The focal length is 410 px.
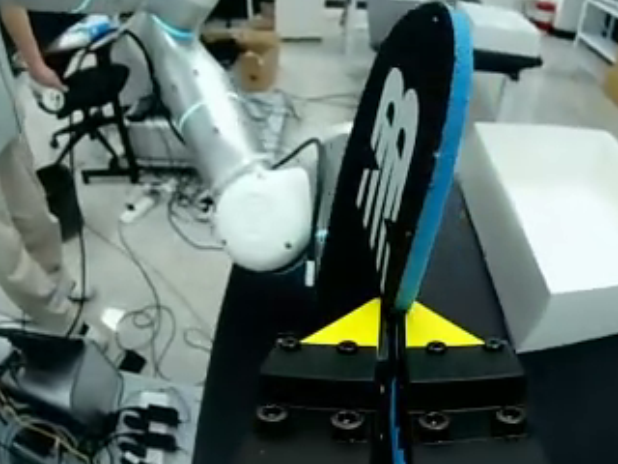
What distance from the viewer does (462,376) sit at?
7.6cm

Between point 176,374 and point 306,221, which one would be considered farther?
point 176,374

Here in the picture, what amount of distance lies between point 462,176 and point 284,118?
5.926 ft

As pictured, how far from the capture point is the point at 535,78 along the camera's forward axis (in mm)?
3047

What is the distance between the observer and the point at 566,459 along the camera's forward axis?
37.0 cm

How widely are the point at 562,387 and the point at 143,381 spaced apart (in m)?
1.144

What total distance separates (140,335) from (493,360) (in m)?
1.523

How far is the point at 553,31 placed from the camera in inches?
153.66

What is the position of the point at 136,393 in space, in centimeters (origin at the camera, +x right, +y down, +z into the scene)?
(-55.0, 51.1, 112.5)

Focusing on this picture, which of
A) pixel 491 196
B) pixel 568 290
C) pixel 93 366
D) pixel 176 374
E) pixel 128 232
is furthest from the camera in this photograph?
pixel 128 232

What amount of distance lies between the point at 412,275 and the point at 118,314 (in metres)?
1.595

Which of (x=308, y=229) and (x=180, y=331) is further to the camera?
(x=180, y=331)

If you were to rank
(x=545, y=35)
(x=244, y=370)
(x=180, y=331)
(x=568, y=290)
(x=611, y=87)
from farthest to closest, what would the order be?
(x=545, y=35) → (x=611, y=87) → (x=180, y=331) → (x=244, y=370) → (x=568, y=290)

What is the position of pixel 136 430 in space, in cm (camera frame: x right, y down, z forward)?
(-51.2, 57.4, 100.0)

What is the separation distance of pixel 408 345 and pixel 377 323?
12 mm

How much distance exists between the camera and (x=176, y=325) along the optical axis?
4.704ft

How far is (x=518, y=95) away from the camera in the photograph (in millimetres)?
2779

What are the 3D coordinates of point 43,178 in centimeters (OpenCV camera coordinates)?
(-127.7, -17.5, 163.9)

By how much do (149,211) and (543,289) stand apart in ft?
5.905

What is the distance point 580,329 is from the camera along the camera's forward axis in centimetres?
45.2

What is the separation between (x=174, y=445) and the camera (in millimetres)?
984

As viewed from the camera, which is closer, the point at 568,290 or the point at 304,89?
the point at 568,290

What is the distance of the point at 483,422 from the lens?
0.070 m
